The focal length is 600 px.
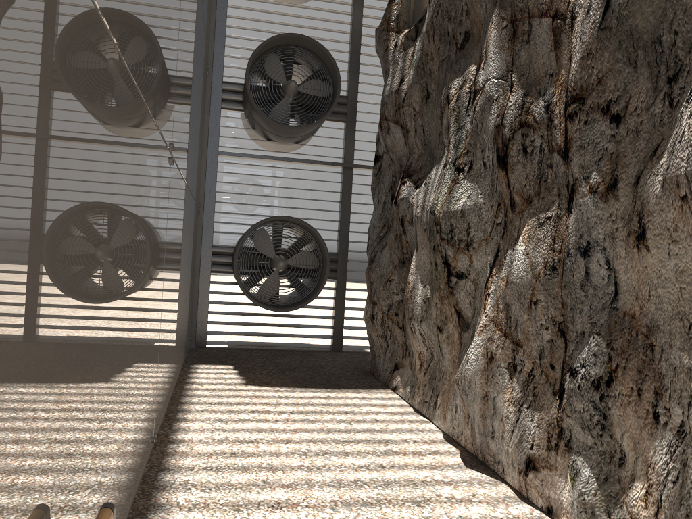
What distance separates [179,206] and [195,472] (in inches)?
107

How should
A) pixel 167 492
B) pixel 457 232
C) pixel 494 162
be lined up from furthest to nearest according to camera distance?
pixel 457 232, pixel 494 162, pixel 167 492

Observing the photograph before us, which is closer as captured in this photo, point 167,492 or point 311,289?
point 167,492

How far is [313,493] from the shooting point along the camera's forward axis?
4437 millimetres

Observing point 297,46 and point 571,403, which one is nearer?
point 571,403

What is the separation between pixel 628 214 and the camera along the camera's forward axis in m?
3.62

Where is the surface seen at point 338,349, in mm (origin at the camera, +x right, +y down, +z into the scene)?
(-137, 1725, 11543)

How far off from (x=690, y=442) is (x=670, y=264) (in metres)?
0.94

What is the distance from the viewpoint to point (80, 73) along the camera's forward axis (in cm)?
185

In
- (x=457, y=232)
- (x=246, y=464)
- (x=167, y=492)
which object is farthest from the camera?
(x=457, y=232)

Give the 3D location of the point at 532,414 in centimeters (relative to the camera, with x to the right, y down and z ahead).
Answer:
(142, 118, 457)

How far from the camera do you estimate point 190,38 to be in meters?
6.23

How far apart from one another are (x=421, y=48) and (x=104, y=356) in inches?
244

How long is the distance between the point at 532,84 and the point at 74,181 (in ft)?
13.6

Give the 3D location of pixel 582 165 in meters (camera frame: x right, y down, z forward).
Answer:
(1.61, -0.64, 4.07)

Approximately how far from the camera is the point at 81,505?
227cm

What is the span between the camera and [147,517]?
12.7ft

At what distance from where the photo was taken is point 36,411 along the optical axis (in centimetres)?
162

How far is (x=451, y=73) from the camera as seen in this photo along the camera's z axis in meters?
6.76

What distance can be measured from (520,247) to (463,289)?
123cm

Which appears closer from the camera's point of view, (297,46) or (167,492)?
(167,492)

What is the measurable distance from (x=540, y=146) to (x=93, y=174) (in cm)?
366

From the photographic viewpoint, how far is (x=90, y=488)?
243 cm
